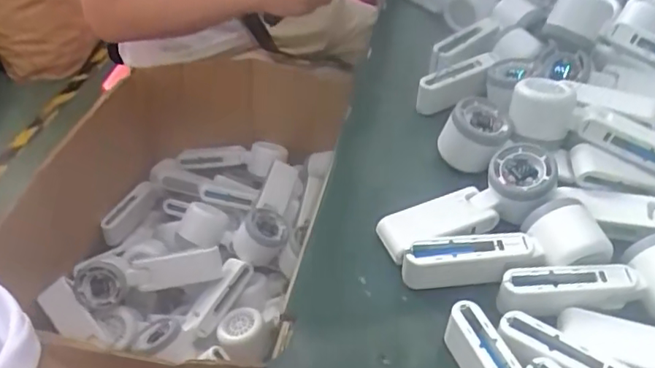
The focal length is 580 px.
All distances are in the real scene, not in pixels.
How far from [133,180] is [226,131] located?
0.629 ft

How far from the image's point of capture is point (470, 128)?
0.55 metres

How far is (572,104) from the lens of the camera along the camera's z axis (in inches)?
21.52

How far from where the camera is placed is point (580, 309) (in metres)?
0.45

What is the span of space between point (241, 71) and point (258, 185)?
0.17 meters

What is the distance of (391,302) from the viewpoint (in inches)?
18.65

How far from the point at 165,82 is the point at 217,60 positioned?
8.8 centimetres

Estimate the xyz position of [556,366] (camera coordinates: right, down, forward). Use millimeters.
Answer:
(157, 125, 395)

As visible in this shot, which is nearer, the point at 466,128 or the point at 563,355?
the point at 563,355

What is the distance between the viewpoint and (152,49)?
0.88 metres

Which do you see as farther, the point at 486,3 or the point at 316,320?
the point at 486,3

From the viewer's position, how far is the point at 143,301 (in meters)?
0.76

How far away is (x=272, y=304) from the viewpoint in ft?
2.39

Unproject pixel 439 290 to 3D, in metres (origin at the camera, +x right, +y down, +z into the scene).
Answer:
(0.093, 0.089, 0.478)

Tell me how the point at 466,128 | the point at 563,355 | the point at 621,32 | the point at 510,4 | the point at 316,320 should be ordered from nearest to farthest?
the point at 563,355 < the point at 316,320 < the point at 466,128 < the point at 621,32 < the point at 510,4

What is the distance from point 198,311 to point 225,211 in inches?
6.32

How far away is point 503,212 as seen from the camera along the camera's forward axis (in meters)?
0.50

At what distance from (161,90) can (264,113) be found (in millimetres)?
155

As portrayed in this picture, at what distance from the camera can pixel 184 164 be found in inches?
37.49

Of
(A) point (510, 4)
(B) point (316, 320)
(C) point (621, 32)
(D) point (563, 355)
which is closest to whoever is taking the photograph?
(D) point (563, 355)

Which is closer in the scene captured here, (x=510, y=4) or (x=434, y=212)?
(x=434, y=212)

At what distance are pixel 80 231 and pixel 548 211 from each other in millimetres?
856

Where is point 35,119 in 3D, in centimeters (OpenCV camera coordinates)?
(-85.6, -19.0, 170.5)
